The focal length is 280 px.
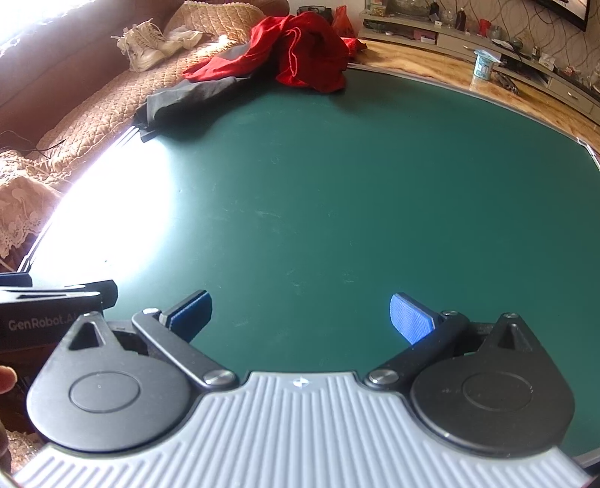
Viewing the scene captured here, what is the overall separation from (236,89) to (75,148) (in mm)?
571

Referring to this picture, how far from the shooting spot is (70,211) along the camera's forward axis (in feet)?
0.952

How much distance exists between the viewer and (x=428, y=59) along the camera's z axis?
0.578m

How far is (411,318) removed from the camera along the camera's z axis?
10.3 centimetres

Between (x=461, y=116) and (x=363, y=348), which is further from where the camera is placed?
(x=461, y=116)

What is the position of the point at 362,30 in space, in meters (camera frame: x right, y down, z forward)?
(0.420, -1.389, 1.571)

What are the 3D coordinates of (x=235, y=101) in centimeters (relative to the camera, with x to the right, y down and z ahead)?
(-10.7, -20.2, 40.2)

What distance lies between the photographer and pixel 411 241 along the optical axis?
0.240m

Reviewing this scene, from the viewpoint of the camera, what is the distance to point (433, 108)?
0.376 m

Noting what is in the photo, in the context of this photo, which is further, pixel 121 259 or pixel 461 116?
pixel 461 116

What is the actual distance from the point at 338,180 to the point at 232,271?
0.142 meters

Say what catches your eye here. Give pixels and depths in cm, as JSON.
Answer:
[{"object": "table", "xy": [356, 195], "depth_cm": 27.4}, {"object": "clothes", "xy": [263, 64], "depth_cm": 41.4}, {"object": "small cup", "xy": [484, 64], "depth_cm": 48.6}]

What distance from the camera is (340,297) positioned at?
0.701ft

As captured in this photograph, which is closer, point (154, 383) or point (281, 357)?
point (154, 383)

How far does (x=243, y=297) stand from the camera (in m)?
0.217

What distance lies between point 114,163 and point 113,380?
0.397 m

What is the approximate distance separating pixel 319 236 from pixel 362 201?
59 millimetres

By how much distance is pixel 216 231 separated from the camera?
257 mm
